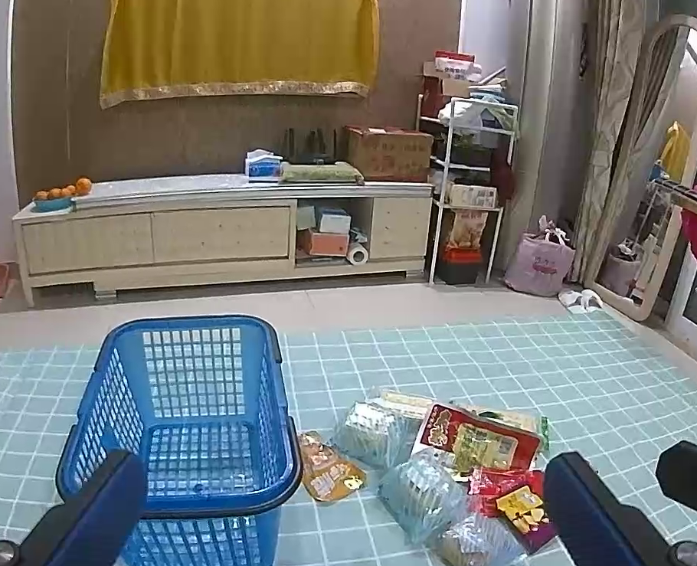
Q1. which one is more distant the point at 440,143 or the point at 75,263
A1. point at 440,143

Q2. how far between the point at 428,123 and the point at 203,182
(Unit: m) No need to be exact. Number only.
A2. 1.0

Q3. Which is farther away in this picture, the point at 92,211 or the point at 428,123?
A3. point at 428,123

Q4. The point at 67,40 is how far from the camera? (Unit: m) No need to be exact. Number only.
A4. 1.5

